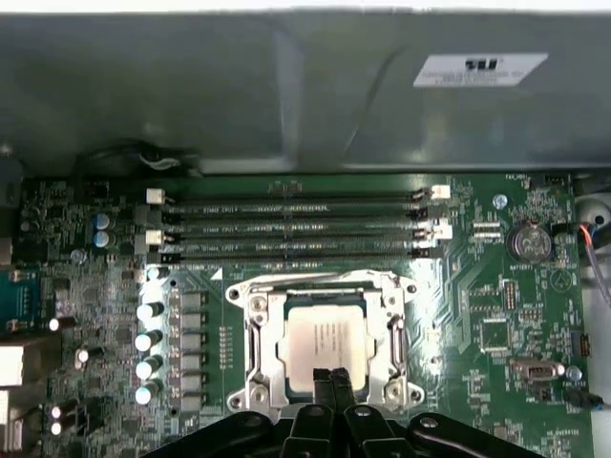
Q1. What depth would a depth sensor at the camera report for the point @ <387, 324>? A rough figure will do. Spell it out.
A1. one hundred ninety-five millimetres

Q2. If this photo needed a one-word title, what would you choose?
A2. Motherboard

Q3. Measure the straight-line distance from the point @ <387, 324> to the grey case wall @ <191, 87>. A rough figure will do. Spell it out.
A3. one hundred forty-five millimetres

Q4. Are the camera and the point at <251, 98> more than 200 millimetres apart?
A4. no

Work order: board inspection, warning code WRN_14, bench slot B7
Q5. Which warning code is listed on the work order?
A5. WRN_14

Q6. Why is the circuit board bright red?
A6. The circuit board is actually green, not red.

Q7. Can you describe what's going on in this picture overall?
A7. The view looks down into an open grey metal computer case with a green circuit board inside. A processor sits in a metal frame near the middle, with a row of long memory slots above it. A black gripper reaches in from the bottom edge, over the lower part of the processor.

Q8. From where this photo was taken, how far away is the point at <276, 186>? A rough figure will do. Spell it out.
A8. two hundred five millimetres

